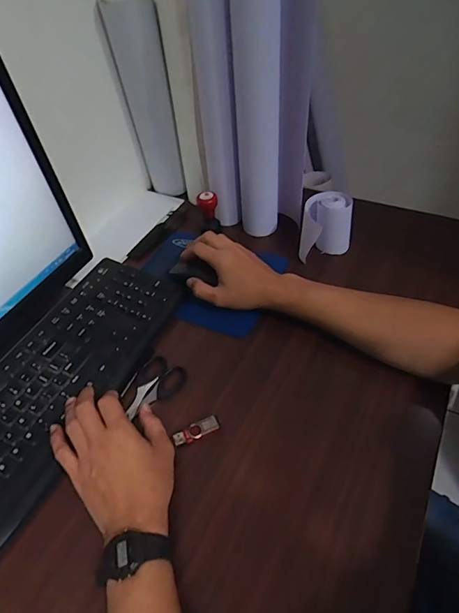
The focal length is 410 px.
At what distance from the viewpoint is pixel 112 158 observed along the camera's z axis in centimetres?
81.6

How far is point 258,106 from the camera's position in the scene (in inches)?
23.30

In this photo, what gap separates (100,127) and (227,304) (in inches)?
17.91

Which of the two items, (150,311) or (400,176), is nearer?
(150,311)

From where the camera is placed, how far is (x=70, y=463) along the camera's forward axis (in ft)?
1.348

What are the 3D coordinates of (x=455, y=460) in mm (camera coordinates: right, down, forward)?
(619, 421, 1126)

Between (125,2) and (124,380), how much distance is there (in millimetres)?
547

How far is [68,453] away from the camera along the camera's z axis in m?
0.414

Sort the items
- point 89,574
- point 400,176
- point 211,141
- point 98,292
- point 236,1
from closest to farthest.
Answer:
point 89,574 → point 236,1 → point 98,292 → point 211,141 → point 400,176

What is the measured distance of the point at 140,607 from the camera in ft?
1.032

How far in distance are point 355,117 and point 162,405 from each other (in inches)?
30.30

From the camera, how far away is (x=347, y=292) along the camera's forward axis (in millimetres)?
531

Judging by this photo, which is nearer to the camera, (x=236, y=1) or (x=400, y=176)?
(x=236, y=1)

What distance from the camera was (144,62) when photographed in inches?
25.20

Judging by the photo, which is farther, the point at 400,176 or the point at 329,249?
the point at 400,176

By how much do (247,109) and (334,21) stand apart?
186 mm

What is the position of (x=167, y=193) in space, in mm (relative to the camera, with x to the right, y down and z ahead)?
(-126, -231, 838)

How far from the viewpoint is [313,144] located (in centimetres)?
98.3

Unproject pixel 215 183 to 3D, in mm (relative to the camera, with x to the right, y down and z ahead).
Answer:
(-24, -216, 726)

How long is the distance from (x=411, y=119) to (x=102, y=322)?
80.9 centimetres

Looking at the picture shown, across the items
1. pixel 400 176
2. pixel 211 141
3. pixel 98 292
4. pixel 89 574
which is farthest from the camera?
pixel 400 176

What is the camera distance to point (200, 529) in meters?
0.389

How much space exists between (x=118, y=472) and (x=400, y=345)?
0.334 meters
